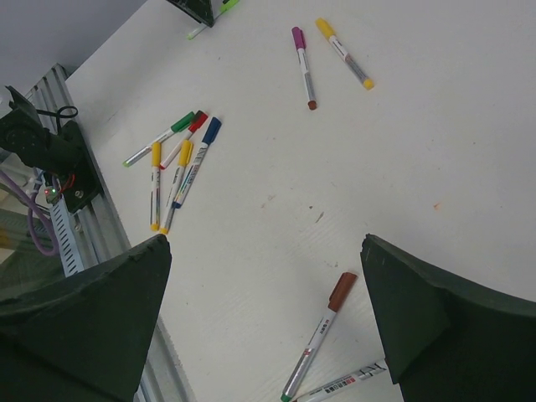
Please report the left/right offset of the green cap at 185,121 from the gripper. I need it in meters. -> 0.13 m to the left, more or less.
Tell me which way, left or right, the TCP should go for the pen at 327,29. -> Should be right.
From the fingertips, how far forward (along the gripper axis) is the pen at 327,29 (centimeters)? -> 38 cm from the fingertips.
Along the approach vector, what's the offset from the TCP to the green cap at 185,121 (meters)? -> 0.32 m along the approach axis.
